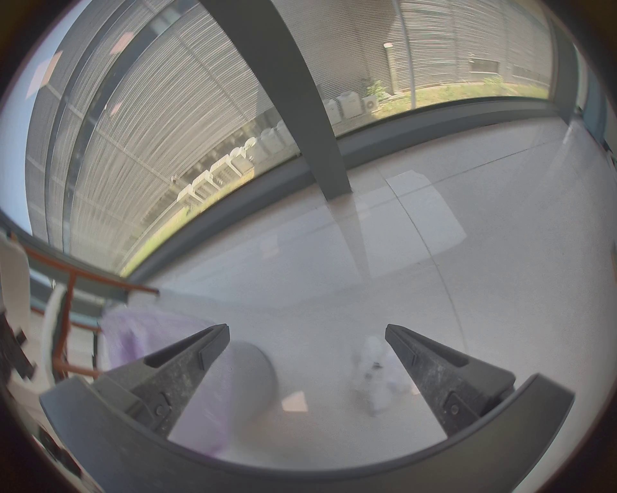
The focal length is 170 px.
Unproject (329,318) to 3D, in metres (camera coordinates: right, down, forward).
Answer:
(0.040, 0.132, 0.293)

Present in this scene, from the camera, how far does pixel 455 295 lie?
0.728ft

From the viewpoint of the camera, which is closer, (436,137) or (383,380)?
(383,380)

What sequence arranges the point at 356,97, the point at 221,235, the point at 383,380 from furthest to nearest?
the point at 221,235, the point at 356,97, the point at 383,380

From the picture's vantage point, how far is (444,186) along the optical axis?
0.287 meters

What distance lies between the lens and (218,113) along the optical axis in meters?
0.280

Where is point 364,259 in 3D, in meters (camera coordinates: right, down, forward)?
(0.107, 0.023, 0.308)

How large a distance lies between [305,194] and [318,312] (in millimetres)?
286

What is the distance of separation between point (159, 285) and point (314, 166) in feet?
2.704

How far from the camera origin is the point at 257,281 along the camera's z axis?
382mm

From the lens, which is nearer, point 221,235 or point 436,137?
point 436,137

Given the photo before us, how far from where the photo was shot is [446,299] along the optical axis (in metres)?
0.227

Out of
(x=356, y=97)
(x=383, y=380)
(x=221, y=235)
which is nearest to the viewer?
(x=383, y=380)

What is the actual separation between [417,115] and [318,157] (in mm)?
346

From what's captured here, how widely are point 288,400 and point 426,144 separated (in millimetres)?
680

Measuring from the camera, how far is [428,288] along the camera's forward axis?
0.246m

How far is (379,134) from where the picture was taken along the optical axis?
0.349m

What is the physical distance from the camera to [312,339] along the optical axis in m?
0.291

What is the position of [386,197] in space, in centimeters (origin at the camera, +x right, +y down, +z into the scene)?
(17.1, -10.9, 33.3)

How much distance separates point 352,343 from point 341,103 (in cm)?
51.1

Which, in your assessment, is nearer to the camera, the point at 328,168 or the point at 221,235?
the point at 328,168

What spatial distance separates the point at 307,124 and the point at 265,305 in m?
0.354

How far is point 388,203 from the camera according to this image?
0.327 meters
